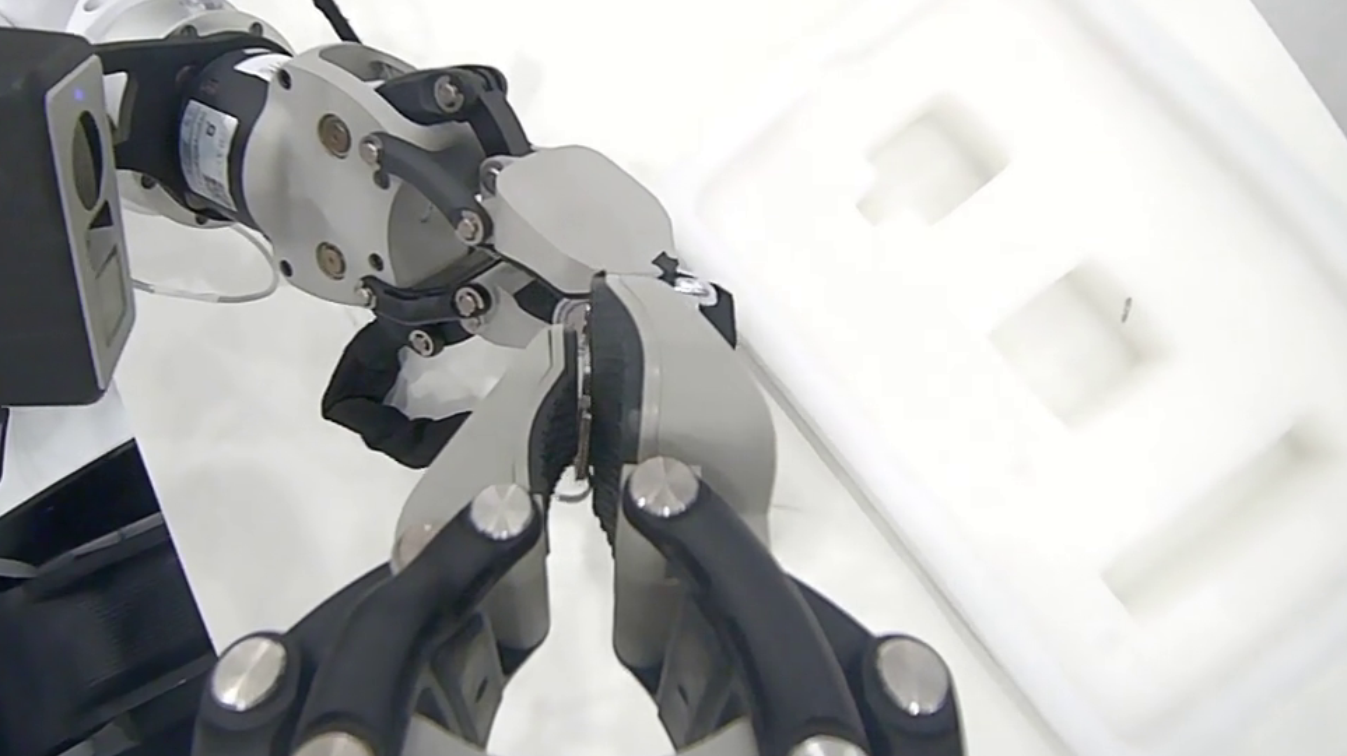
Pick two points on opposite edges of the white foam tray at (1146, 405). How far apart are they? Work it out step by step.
Actual size ≈ 20.6 cm
Edge pixels: (874, 511), (1296, 165)
Size in pixels = sqrt((1296 - 874)^2 + (511 - 165)^2) = 546 px
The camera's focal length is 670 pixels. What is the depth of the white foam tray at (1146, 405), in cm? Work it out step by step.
Distance = focal length * actual size / size in pixels = 670 * 20.6 / 546 = 25.3 cm
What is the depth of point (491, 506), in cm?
8.5
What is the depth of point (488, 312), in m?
0.189
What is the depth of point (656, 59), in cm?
32.5
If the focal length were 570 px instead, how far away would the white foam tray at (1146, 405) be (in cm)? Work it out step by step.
Distance = focal length * actual size / size in pixels = 570 * 20.6 / 546 = 21.5 cm
